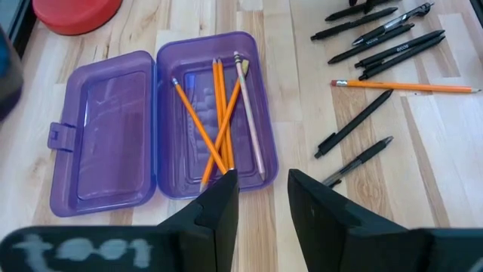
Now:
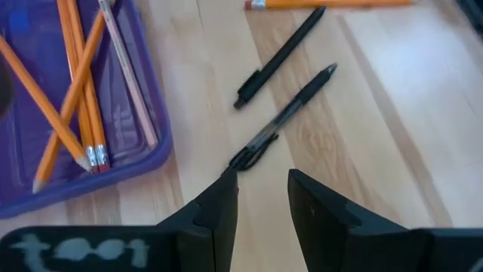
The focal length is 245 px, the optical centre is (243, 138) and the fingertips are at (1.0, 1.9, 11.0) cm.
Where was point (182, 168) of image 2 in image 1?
[276, 192]
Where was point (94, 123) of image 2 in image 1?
[230, 153]
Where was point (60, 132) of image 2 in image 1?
[215, 155]
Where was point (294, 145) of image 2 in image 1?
[351, 190]
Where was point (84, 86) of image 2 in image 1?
[225, 131]
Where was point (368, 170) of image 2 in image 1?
[402, 217]
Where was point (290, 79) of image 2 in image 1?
[356, 143]
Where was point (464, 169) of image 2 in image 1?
out of view
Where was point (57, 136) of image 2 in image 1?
[213, 157]
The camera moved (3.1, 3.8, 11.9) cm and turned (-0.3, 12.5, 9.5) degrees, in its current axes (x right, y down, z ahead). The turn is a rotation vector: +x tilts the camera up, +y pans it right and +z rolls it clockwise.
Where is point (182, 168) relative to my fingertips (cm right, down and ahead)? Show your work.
In image 1: (276, 192)
Lens distortion: small
With the camera's turn undone = (276, 192) rotated by (0.3, -12.5, -9.5) degrees = (231, 188)
Shift in x = 231 - 182 = 49 px
Pixels from centre = 231 - 243 = -12 px
Depth = (focal length * move right - pixels from centre * move ahead) / shift = (245 * 3.1 - (-12) * 11.9) / 49 = (759.5 - (-142.8)) / 49 = 902.3 / 49 = 18.4 cm
Right of the camera = (x - centre x) * depth / focal length = (182 - 243) * 18.4 / 245 = -4.6 cm
Down from the camera = (y - centre y) * depth / focal length = (168 - 138) * 18.4 / 245 = 2.3 cm
Offset = (right, down, depth) - fingertips = (-4.6, 2.3, 18.4) - (1.0, 1.9, 11.0) = (-5.6, 0.4, 7.4) cm
Between the fingers? no
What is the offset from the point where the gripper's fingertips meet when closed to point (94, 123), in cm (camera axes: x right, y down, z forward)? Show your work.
In image 1: (230, 153)
Lens distortion: small
With the camera's turn undone = (230, 153) rotated by (0.3, -12.5, -9.5) degrees = (178, 159)
Shift in x = 178 - 94 = 84 px
Pixels from centre = 178 - 243 = -65 px
Depth = (focal length * move right - pixels from centre * move ahead) / shift = (245 * 3.1 - (-65) * 11.9) / 84 = (759.5 - (-773.5)) / 84 = 1533 / 84 = 18.2 cm
Right of the camera = (x - centre x) * depth / focal length = (94 - 243) * 18.2 / 245 = -11.1 cm
Down from the camera = (y - centre y) * depth / focal length = (123 - 138) * 18.2 / 245 = -1.1 cm
Offset = (right, down, depth) - fingertips = (-11.1, -1.1, 18.2) - (1.0, 1.9, 11.0) = (-12.1, -3.0, 7.2) cm
Between the fingers? no
